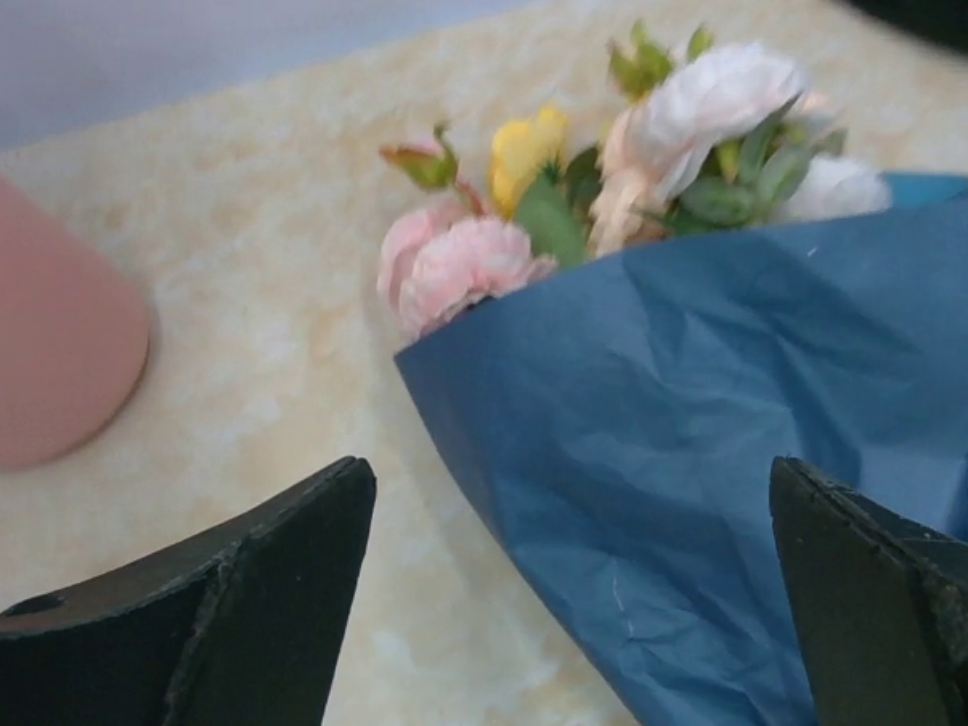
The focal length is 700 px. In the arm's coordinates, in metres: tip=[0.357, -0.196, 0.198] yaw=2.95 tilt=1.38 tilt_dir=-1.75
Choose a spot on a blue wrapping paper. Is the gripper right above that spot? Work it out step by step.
Blue wrapping paper: at (719, 352)
Where the gripper would land: (589, 599)
Gap right in the picture ≈ 0.047 m
Gap up in the picture ≈ 0.071 m
Picture right, in the arm's axes = (cos(yaw), sin(yaw)) = (cos(2.95), sin(2.95)) = (-0.982, 0.190)
Picture up, in the arm's axes = (-sin(yaw), cos(yaw)) = (-0.190, -0.982)
Move = gap right × picture right + gap up × picture up = 0.047 × (-0.982, 0.190) + 0.071 × (-0.190, -0.982) = (-0.060, -0.061) m
New position = tip + move = (0.357, -0.196) + (-0.060, -0.061) = (0.297, -0.257) m
Distance to move = √((-0.060)² + (-0.061)²) = 0.086 m
Lined up (within 0.02 m)? 0.086 ≥ 0.02, so no
